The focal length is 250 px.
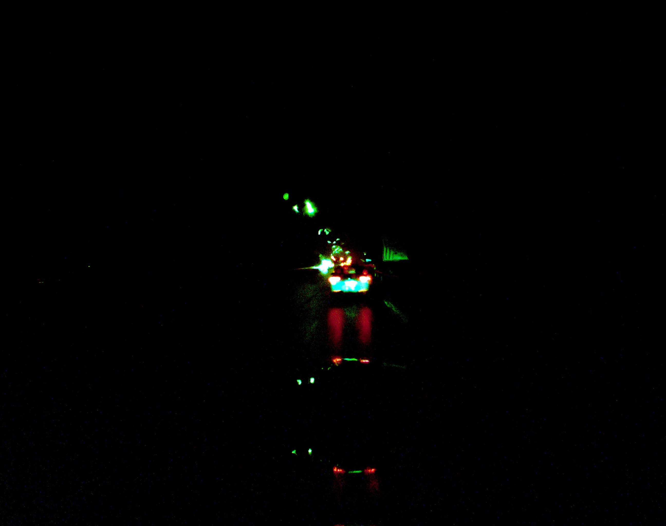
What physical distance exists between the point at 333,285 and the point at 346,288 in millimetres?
534

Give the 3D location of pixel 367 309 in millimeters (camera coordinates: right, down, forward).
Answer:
(980, 1551, 8254)

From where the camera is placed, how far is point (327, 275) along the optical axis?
33.1 feet

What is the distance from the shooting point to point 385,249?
21.3 meters

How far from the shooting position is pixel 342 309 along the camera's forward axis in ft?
32.2

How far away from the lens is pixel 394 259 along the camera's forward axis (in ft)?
69.8

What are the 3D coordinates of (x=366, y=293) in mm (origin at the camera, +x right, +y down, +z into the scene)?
(1126, 1253, 9872)

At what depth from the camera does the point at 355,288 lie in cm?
986

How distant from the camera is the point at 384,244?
2136cm

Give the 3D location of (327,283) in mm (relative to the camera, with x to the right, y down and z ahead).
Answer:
(-390, 851, 9990)

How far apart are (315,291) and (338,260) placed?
4836cm

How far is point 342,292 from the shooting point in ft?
32.2

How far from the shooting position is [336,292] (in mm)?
9869

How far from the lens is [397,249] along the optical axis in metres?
21.3
